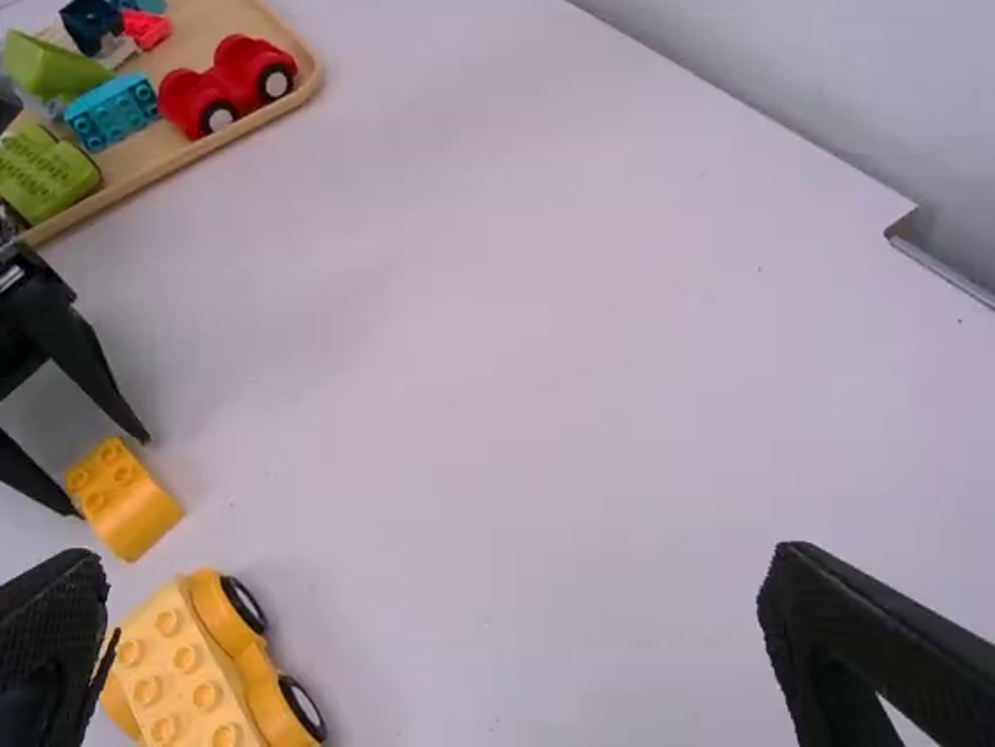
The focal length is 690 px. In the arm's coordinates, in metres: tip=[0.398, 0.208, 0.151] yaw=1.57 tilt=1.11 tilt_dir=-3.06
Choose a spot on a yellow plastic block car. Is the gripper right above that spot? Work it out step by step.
Yellow plastic block car: pixel (194, 677)
Going straight down, the gripper lands: below the picture
Error right in the picture ≈ -0.114 m
Error up in the picture ≈ 0.021 m
Picture right, in the arm's axes = (cos(yaw), sin(yaw)) = (cos(1.57), sin(1.57)) = (0.001, 1.000)
Picture up, in the arm's axes = (-sin(yaw), cos(yaw)) = (-1.000, 0.001)
Move = error right · picture right + error up · picture up = -0.114 · (0.001, 1.000) + 0.021 · (-1.000, 0.001) = (-0.021, -0.114) m
Goal = tip + move = (0.398, 0.208) + (-0.021, -0.114) = (0.377, 0.094) m
Length of the move = √((-0.021)² + (-0.114)²) = 0.116 m
Lined up (within 0.02 m)? 0.116 ≥ 0.02, so no
